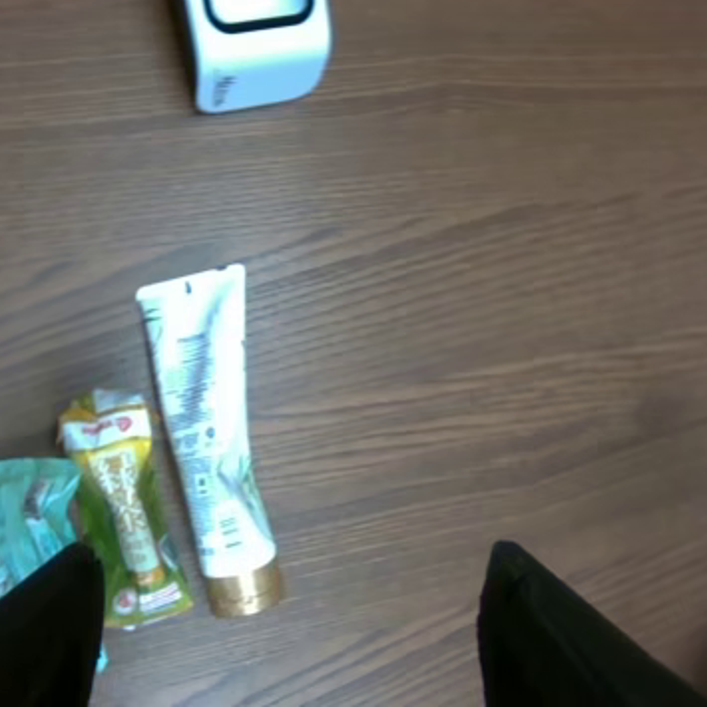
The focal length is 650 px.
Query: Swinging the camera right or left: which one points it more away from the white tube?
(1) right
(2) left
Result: 1
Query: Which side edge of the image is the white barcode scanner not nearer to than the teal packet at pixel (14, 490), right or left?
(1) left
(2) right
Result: 1
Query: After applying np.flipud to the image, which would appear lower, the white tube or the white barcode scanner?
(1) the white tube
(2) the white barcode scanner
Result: 2
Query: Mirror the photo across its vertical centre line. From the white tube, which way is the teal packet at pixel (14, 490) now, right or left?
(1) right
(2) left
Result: 1
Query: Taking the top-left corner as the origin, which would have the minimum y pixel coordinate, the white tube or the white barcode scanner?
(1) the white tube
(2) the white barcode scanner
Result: 2
